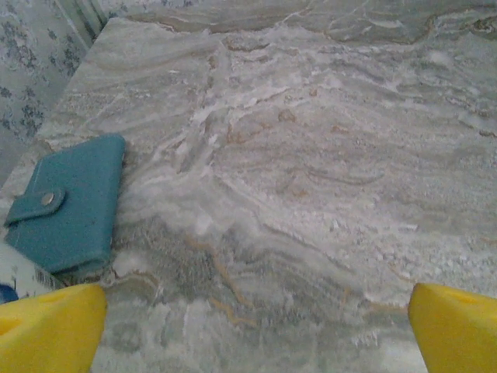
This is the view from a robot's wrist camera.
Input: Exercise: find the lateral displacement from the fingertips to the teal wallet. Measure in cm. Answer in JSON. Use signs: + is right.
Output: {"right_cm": -12.8}
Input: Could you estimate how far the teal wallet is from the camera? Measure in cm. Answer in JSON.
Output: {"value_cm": 19.6}
